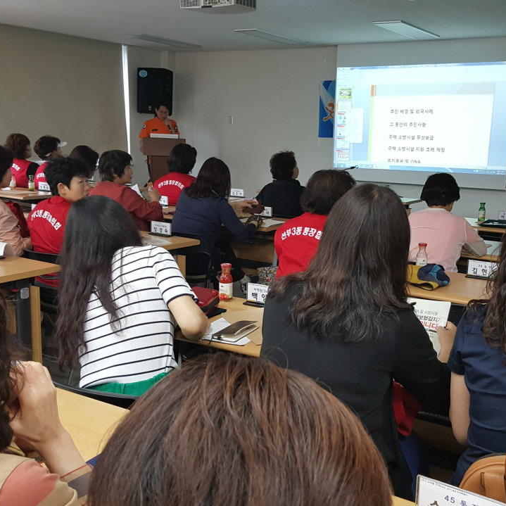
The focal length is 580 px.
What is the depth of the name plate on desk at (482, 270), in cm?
339.1
